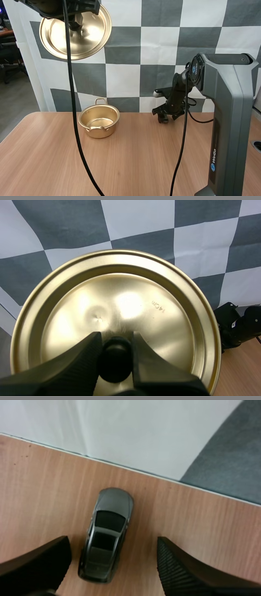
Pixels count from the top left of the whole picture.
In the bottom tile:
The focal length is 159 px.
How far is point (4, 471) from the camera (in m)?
0.109
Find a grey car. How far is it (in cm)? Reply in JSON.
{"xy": [106, 532], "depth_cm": 9.9}
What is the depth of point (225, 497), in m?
0.116
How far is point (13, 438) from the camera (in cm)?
11.1
